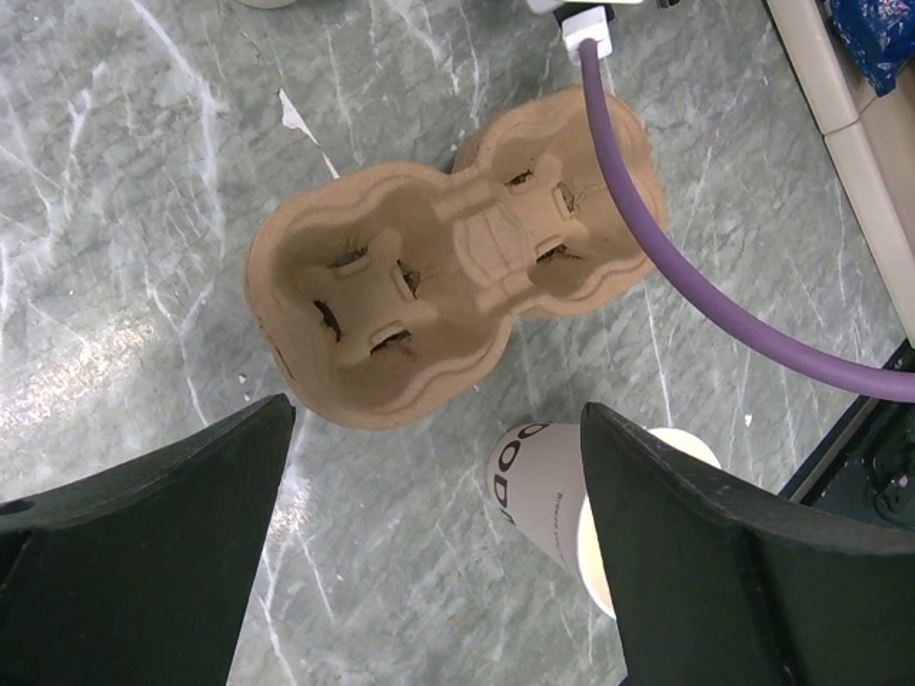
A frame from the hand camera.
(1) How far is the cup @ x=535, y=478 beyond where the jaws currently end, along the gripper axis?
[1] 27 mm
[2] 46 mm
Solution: 2
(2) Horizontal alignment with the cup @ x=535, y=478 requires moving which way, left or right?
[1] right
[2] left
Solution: 1
